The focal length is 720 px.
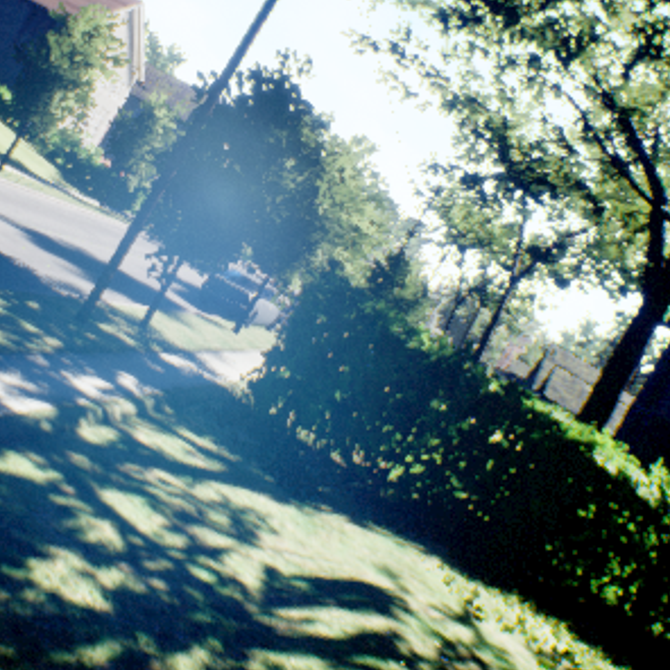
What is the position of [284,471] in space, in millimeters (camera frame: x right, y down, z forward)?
(-914, 2114, 12357)

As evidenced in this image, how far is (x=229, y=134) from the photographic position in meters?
14.7

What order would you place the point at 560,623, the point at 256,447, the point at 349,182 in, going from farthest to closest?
the point at 349,182 > the point at 256,447 > the point at 560,623

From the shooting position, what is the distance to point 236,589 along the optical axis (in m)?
7.58

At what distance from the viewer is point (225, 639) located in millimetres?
6598

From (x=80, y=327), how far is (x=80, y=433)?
13.9ft

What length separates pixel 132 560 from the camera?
6.89 m

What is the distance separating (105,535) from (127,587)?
2.46 feet

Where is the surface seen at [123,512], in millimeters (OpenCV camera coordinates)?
(-2216, 1779, 7664)

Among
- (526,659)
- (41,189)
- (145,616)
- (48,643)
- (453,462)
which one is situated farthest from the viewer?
(41,189)

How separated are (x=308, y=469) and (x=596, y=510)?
4686mm

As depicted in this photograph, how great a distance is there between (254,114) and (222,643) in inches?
424

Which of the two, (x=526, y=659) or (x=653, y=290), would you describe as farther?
(x=653, y=290)

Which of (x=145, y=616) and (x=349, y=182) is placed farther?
(x=349, y=182)

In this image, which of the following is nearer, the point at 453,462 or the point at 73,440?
the point at 73,440

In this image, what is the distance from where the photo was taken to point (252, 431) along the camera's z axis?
13.8 metres

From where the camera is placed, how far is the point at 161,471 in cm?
928

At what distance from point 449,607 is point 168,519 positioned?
3.70 meters

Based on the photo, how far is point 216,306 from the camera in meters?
26.3

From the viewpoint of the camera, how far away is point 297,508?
36.3ft

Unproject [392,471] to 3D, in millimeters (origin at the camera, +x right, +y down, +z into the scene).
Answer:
(1034, 2632, 15943)

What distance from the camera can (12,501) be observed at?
21.5 feet

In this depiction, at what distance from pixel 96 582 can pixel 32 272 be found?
9984 mm
